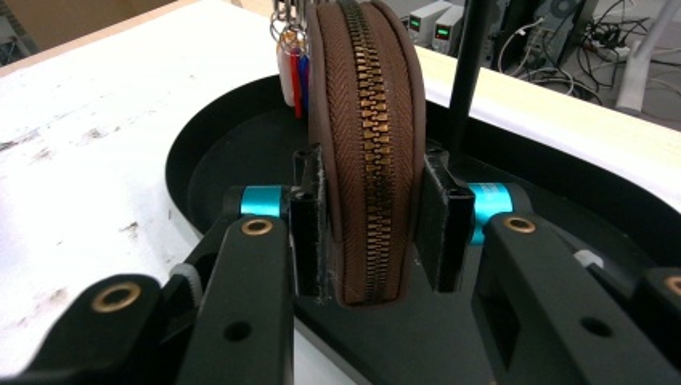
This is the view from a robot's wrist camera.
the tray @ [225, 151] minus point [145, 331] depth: 20 centimeters
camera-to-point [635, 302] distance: 6 centimeters
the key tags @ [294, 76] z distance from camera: 23 centimeters
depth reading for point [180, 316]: 6 centimeters
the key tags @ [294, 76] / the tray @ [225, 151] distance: 7 centimeters
